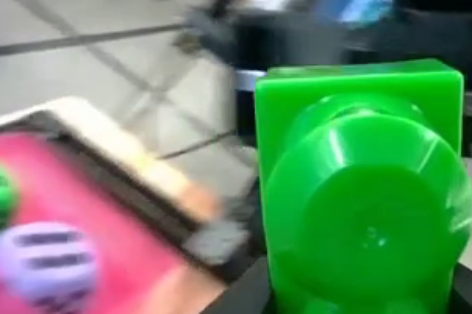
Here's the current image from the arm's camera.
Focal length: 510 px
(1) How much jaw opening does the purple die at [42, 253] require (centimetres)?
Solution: 10.1 centimetres or so.
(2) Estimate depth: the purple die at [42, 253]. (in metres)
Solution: About 0.472 metres.
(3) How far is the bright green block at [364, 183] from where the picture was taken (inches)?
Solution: Roughly 2.6 inches.
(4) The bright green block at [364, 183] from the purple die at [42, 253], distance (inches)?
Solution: roughly 19.0 inches
